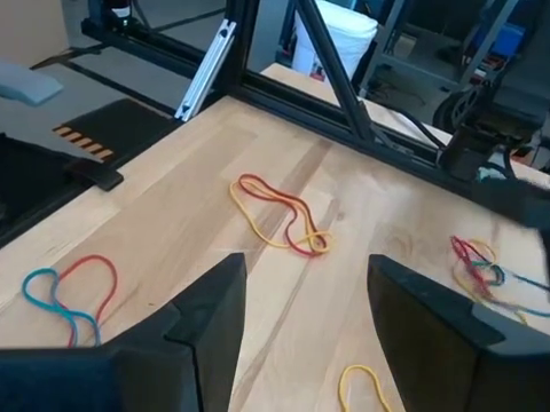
Taking the spot at 55,319 as the closer one, how much farther is the spot at 534,18 in centimetres?
Answer:
The spot at 534,18 is farther by 14.5 cm.
I want the depth gap: how far behind the spot at 1,311 is the spot at 101,84 in centimetres?
Answer:
The spot at 101,84 is farther by 187.9 cm.
Tell me the distance between the camera and the spot at 28,89. Report lengths in centimetres.
Answer:
Somewhere near 66.0 cm.
Estimate how far from the lens the spot at 352,161 is. Report lengths in centimetres.
Answer:
I'd say 52.5 cm.
Find the distance between the spot at 101,84 and the spot at 55,319. Report lengths in centimetres.
Answer:
About 220.3 cm.
How far from the camera would you say the spot at 445,29 is in centimetres?
Answer:
Close to 282.0 cm.
How far do you reckon the spot at 534,18 is from the spot at 1,311 in centimetres?
Answer:
They're about 58.3 cm apart.
